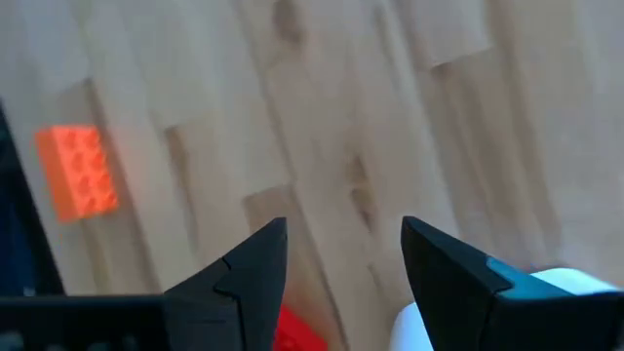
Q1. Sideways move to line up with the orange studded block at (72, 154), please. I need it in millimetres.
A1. Left: 181 mm.

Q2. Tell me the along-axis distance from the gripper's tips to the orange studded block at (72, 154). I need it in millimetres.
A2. Roughly 113 mm.

